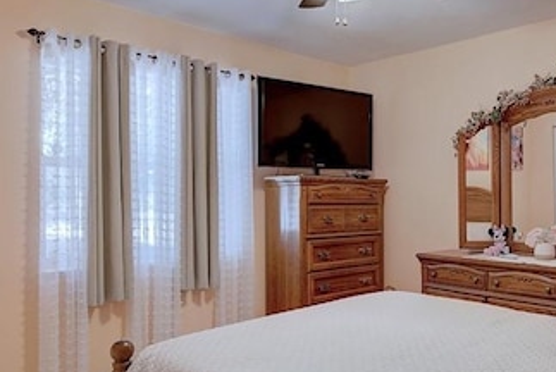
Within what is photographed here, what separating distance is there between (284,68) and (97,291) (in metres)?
2.28

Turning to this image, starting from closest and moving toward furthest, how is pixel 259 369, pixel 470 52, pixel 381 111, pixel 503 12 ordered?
pixel 259 369 < pixel 503 12 < pixel 470 52 < pixel 381 111

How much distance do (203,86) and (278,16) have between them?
0.75m

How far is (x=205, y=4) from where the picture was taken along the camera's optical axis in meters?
3.30

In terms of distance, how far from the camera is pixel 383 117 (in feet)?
14.4

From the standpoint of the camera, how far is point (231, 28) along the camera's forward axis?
12.4ft

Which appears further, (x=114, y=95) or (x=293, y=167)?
(x=293, y=167)

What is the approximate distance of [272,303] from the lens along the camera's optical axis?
13.2ft

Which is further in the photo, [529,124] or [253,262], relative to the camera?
[253,262]

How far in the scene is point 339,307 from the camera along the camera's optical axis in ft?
7.43

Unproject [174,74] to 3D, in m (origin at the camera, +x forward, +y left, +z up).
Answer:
(3.66, 0.69, 0.78)

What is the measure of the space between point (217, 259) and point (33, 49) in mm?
1769

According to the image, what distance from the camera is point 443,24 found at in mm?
3408

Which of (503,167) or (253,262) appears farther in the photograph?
(253,262)

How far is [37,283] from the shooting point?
3.21m

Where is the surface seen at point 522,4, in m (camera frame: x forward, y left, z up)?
(2.95, -1.56, 1.16)

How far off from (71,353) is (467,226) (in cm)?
280

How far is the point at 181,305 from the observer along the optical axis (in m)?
3.71

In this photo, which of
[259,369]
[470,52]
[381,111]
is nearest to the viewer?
[259,369]

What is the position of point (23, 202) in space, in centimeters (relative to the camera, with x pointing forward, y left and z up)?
(319, 146, -10)

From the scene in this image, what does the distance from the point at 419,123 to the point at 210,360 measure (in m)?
3.05

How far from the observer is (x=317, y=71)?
178 inches

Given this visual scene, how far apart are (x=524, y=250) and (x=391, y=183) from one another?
1381 millimetres
